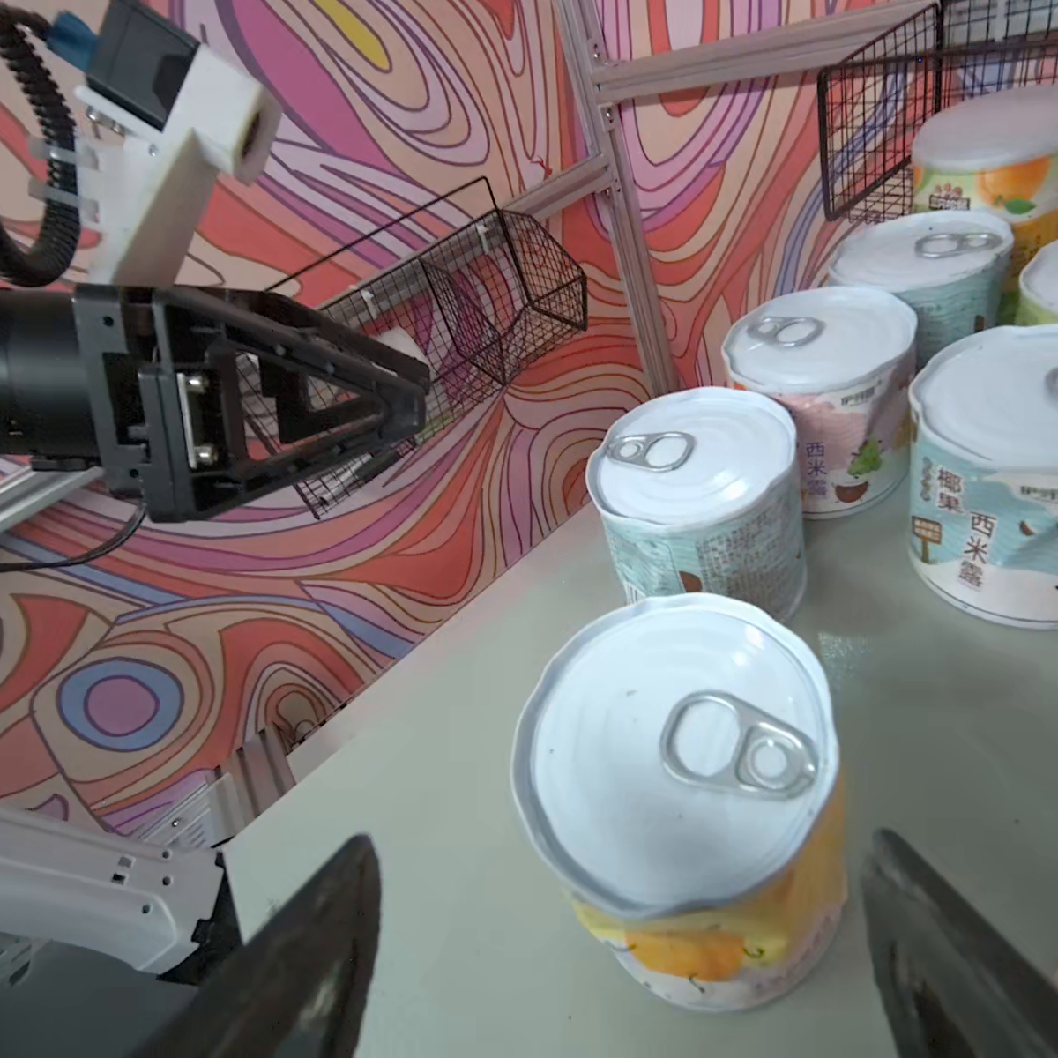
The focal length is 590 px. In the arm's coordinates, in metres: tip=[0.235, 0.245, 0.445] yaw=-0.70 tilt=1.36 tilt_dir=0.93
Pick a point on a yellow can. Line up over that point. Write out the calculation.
Yellow can: at (677, 787)
Going straight down, the gripper lands at: (639, 926)
Offset right in the picture: about 0.009 m
Offset up in the picture: about 0.023 m
Picture right, in the arm's axes = (cos(yaw), sin(yaw)) = (cos(-0.70), sin(-0.70)) = (0.765, -0.644)
Picture up, in the arm's axes = (-sin(yaw), cos(yaw)) = (0.644, 0.765)
Move = offset right * picture right + offset up * picture up = 0.009 * (0.765, -0.644) + 0.023 * (0.644, 0.765) = (0.022, 0.012) m
New position = tip + move = (0.235, 0.245) + (0.022, 0.012) = (0.257, 0.257) m
Distance to move = sqrt(0.022^2 + 0.012^2) = 0.025 m
Lined up before moving (within 0.02 m)? 0.025 >= 0.02, so no
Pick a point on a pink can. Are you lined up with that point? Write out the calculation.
Pink can: at (824, 350)
Going straight down, the gripper lands at: (639, 926)
Offset right in the picture: about 0.085 m
Offset up in the picture: about 0.180 m
Picture right, in the arm's axes = (cos(yaw), sin(yaw)) = (cos(-0.70), sin(-0.70)) = (0.765, -0.644)
Picture up, in the arm's axes = (-sin(yaw), cos(yaw)) = (0.644, 0.765)
Move = offset right * picture right + offset up * picture up = 0.085 * (0.765, -0.644) + 0.180 * (0.644, 0.765) = (0.181, 0.083) m
New position = tip + move = (0.235, 0.245) + (0.181, 0.083) = (0.416, 0.328) m
Distance to move = sqrt(0.181^2 + 0.083^2) = 0.199 m
Lined up (within 0.02 m)? 0.199 >= 0.02, so no
